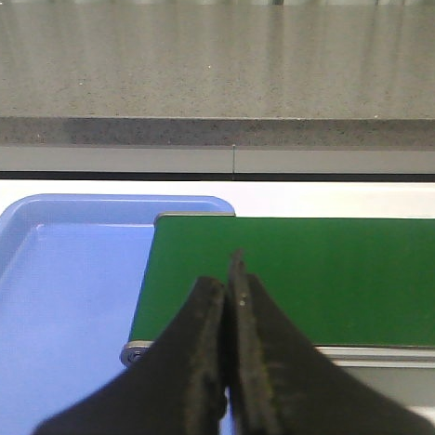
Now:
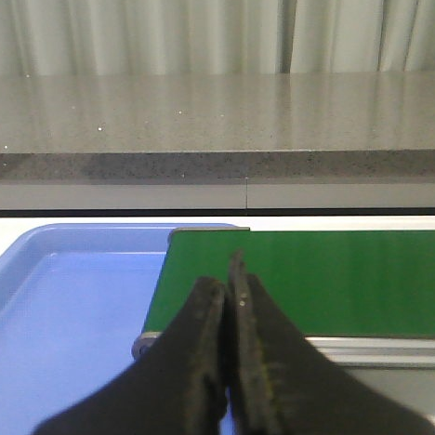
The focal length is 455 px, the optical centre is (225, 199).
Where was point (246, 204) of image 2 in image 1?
[233, 169]
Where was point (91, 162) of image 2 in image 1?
[73, 126]
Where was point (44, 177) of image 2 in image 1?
[25, 140]
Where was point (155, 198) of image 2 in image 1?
[141, 162]
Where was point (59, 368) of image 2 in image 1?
[52, 354]
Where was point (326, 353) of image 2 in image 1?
hidden
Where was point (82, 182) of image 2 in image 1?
[65, 146]
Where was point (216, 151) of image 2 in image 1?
[202, 117]
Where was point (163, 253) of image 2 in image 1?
[149, 229]
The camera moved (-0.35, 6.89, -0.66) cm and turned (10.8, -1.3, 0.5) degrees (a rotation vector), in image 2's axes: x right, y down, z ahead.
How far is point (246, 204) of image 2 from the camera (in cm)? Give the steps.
Same point in image 1: (233, 169)
Lens distortion: small
Corrected for the turn = (233, 169) rotated by (-10.8, 1.3, -0.5) degrees = (244, 255)
Shift in y = 255 − 204 = 51 px
Pixels from centre = 255 − 199 = 56 px
Depth = (focal length × move down − pixels from centre × move ahead) / shift = (455 × 6.89 − 56 × (-0.66)) / 51 = (3134.95 − (-36.96)) / 51 = 3171.91 / 51 = 62.2 cm
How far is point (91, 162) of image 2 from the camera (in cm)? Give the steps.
Same point in image 1: (73, 126)
Lens distortion: small
Corrected for the turn = (73, 126) rotated by (-10.8, 1.3, -0.5) degrees = (86, 214)
Shift in y = 214 − 162 = 52 px
Pixels from centre = 214 − 199 = 15 px
Depth = (focal length × move down − pixels from centre × move ahead) / shift = (455 × 6.89 − 15 × (-0.66)) / 52 = (3134.95 − (-9.9)) / 52 = 3144.85 / 52 = 60.5 cm
